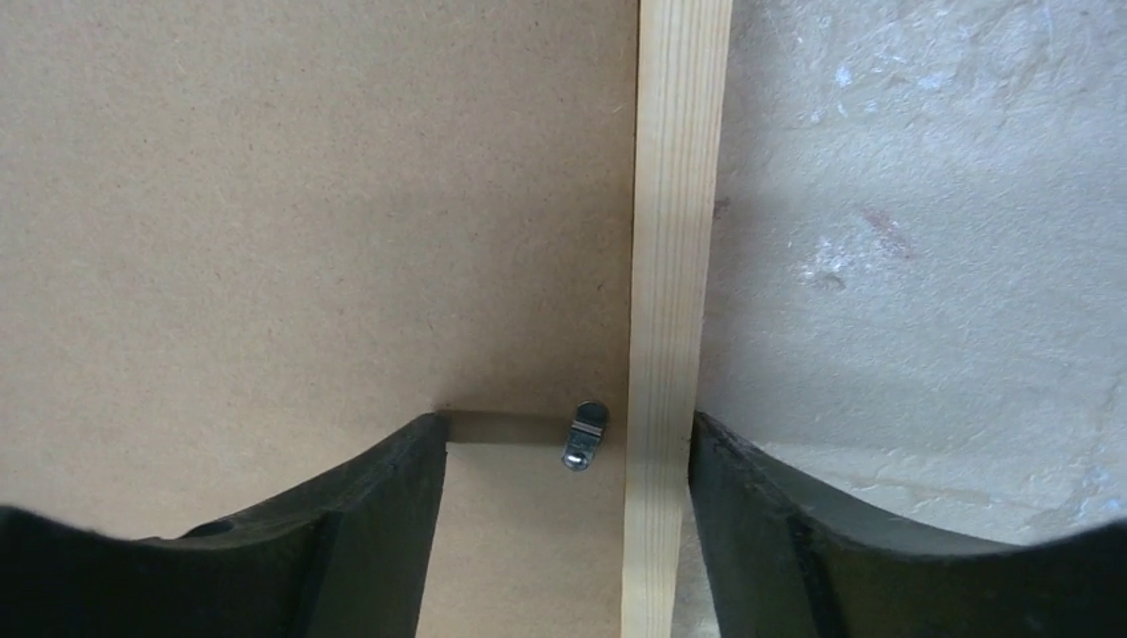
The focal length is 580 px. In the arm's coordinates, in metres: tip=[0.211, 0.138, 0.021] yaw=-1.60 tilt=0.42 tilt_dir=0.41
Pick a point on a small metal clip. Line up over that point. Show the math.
Small metal clip: at (589, 424)
Spot straight below the gripper: (566, 429)
Offset right in the image ≈ 0.006 m
Offset up in the image ≈ 0.002 m
Image right, in the arm's axes = (cos(yaw), sin(yaw)) = (cos(-1.60), sin(-1.60)) = (-0.029, -1.000)
Image up, in the arm's axes = (-sin(yaw), cos(yaw)) = (1.000, -0.029)
Move = offset right * image right + offset up * image up = 0.006 * (-0.029, -1.000) + 0.002 * (1.000, -0.029) = (0.002, -0.006) m
Target = tip + move = (0.211, 0.138) + (0.002, -0.006) = (0.213, 0.132) m
Distance to move = sqrt(0.002^2 + (-0.006)^2) = 0.006 m
Lined up to begin with (within 0.02 m)? 0.006 < 0.02, so yes
